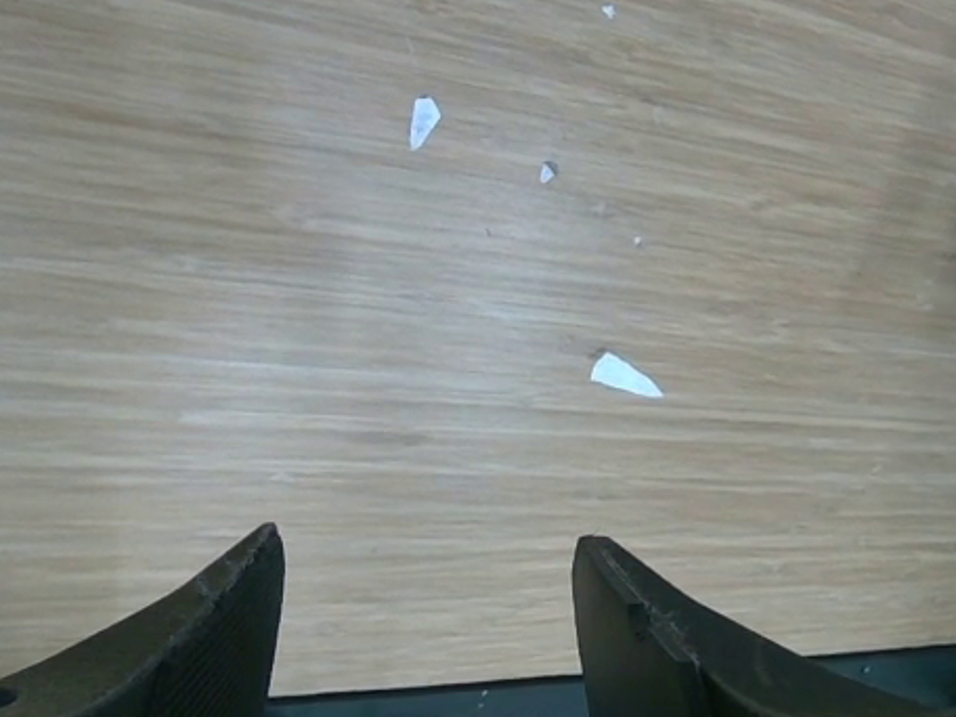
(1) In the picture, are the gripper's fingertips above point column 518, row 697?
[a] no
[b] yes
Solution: b
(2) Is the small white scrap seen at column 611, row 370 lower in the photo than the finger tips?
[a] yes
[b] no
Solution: b
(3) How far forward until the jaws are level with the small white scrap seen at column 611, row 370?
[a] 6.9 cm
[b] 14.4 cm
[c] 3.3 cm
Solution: b
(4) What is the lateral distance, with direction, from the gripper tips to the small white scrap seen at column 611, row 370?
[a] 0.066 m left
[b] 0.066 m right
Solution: b
